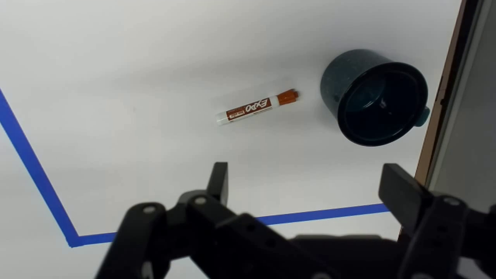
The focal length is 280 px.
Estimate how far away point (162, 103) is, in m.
0.397
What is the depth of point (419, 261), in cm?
7.5
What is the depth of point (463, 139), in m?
1.262
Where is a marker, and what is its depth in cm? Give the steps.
Pixel: (269, 103)
Edge pixels: (216, 121), (297, 93)
Apparent size = sqrt((297 - 216)^2 + (121 - 93)^2) = 86 px
Physical size: about 12.2 cm
Depth = focal length * physical size / apparent size = 280 * 12.2 / 86 = 39.7 cm
